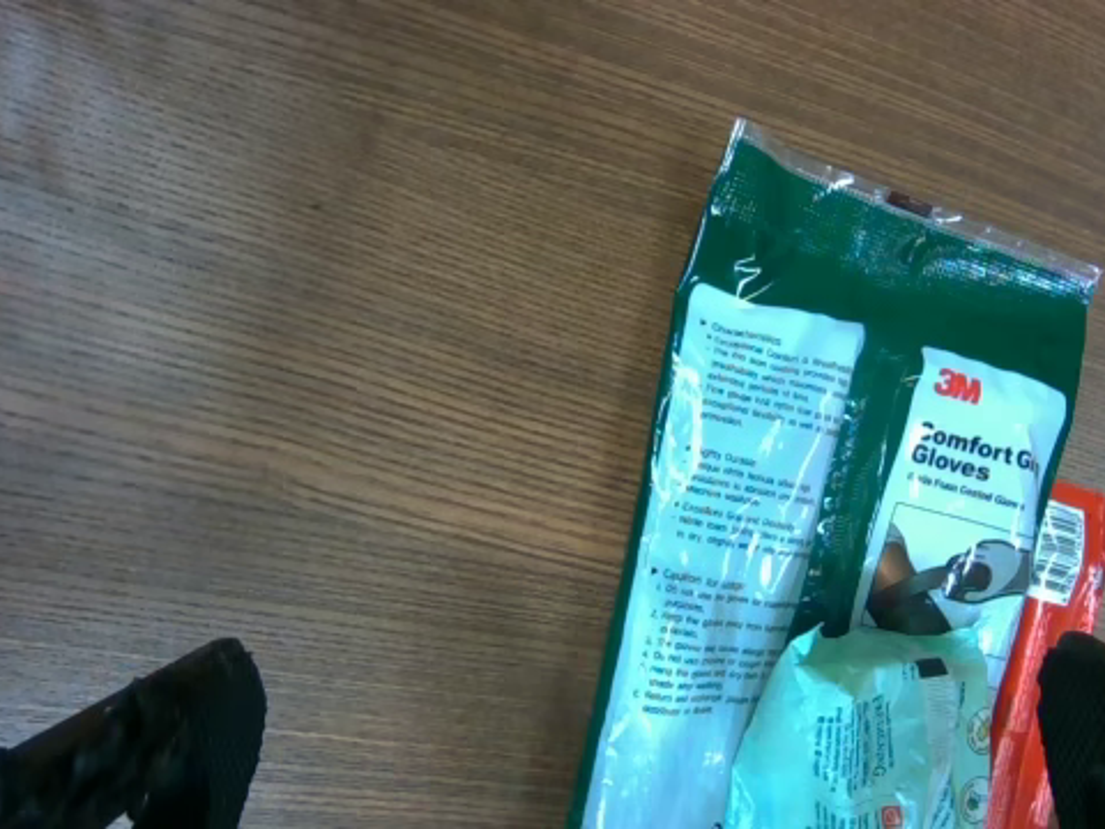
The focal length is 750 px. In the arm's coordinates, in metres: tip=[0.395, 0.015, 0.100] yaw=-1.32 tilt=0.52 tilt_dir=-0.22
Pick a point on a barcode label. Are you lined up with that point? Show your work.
Barcode label: at (1062, 528)
Where the gripper would land: (546, 541)
Offset right in the image ~ 0.163 m
Offset up in the image ~ 0.001 m
Image right, in the arm's axes = (cos(yaw), sin(yaw)) = (cos(-1.32), sin(-1.32)) = (0.248, -0.969)
Image up, in the arm's axes = (-sin(yaw), cos(yaw)) = (0.969, 0.248)
Move = offset right * image right + offset up * image up = 0.163 * (0.248, -0.969) + 0.001 * (0.969, 0.248) = (0.041, -0.158) m
New position = tip + move = (0.395, 0.015) + (0.041, -0.158) = (0.436, -0.143) m
Distance to move = sqrt(0.041**2 + (-0.158)**2) = 0.163 m
Lined up (within 0.02 m)? 0.163 >= 0.02, so no
